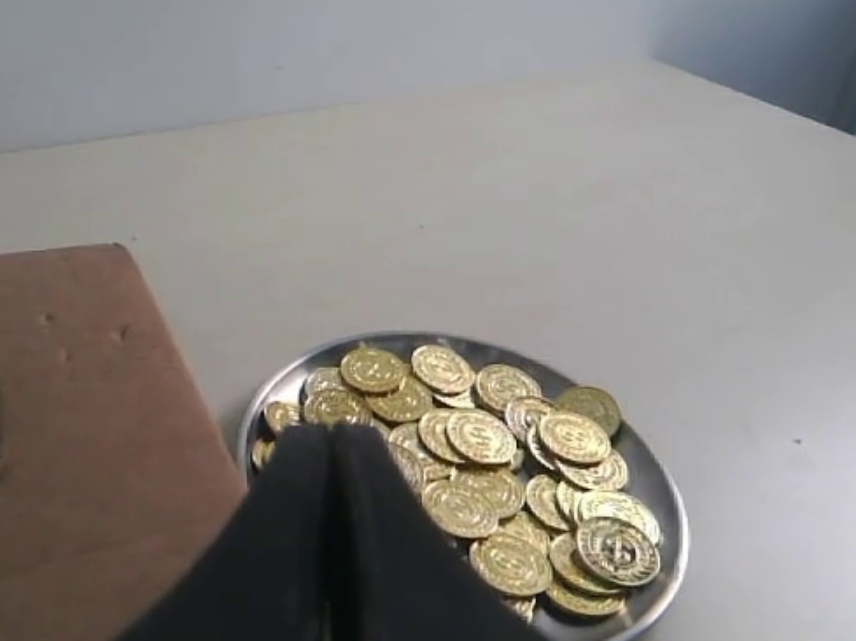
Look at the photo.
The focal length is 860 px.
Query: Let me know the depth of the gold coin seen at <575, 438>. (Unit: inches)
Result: ~16.5 inches
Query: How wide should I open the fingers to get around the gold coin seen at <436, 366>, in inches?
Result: ~1.4 inches
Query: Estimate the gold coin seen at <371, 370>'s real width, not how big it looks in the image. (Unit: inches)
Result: ~1.3 inches
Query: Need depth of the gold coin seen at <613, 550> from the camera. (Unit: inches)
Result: ~14.5 inches
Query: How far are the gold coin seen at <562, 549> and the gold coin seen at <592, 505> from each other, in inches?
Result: ~1.2 inches
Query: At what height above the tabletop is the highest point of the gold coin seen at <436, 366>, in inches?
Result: ~0.6 inches
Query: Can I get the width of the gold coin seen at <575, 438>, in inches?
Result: ~1.3 inches
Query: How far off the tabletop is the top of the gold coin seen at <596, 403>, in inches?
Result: ~0.7 inches
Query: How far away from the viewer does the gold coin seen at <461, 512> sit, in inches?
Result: ~14.9 inches
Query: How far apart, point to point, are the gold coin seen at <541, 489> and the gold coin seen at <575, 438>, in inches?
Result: ~1.4 inches
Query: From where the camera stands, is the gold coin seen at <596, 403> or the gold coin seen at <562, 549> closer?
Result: the gold coin seen at <562, 549>
